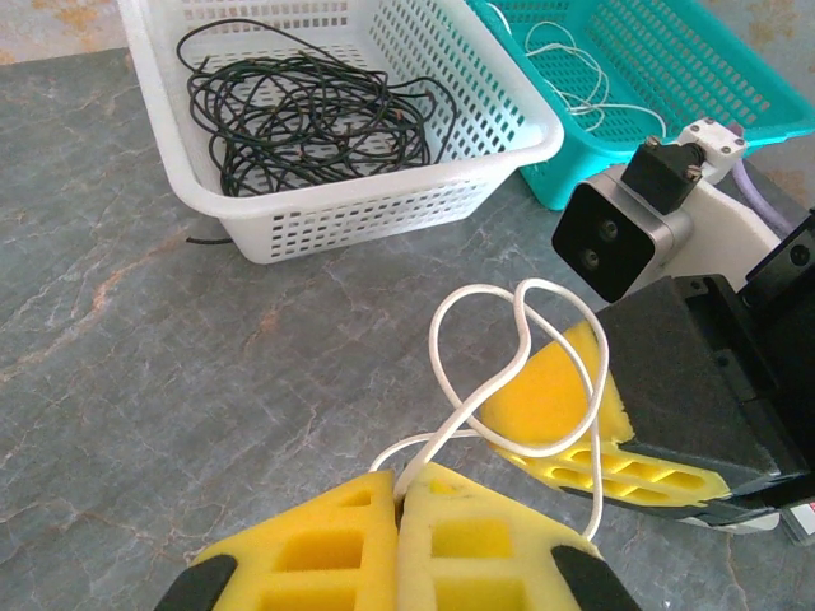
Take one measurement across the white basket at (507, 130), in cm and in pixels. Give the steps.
Real size ≈ 26.2 cm
Edges: (154, 131), (562, 131)
Apparent size = 562 - 154 = 408 px
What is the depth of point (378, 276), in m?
0.39
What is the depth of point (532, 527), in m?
0.07
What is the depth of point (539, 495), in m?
0.32
